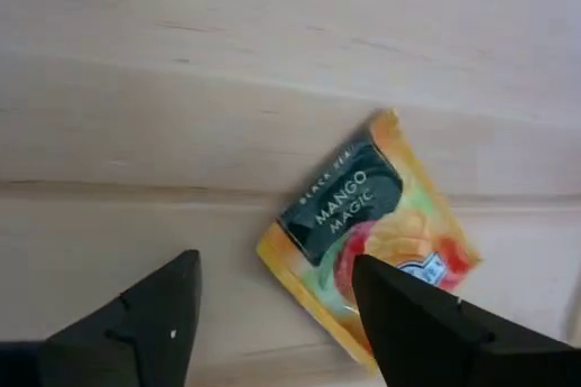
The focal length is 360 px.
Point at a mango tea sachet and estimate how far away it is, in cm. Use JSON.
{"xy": [368, 229], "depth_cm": 11.8}
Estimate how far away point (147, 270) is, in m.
0.099
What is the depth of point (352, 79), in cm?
10.7
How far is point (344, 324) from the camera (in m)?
0.122
